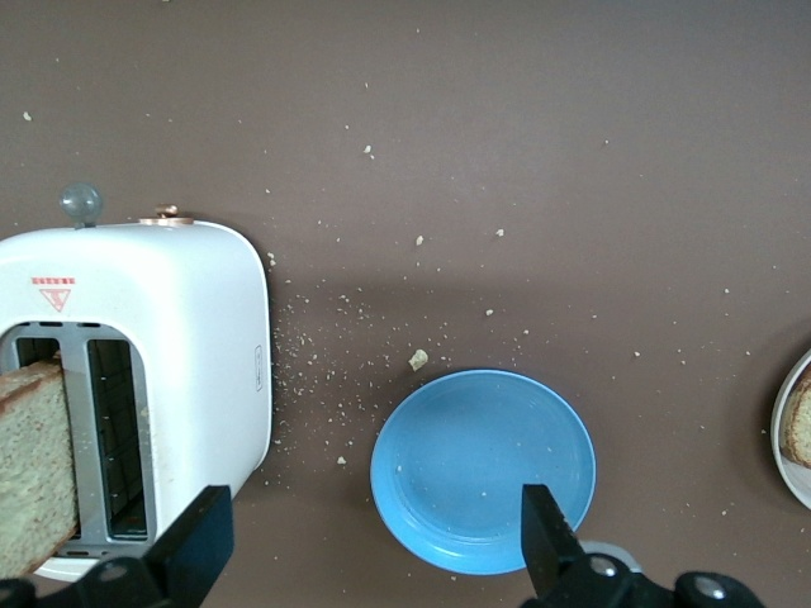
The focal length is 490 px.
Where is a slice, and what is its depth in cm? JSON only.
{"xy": [38, 487], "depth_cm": 27.0}
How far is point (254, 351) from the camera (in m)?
0.390
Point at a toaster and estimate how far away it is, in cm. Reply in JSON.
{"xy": [147, 307], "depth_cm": 27.0}
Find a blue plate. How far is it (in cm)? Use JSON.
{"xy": [479, 433], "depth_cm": 44.2}
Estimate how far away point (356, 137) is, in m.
0.404
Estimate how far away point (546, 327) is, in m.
0.429
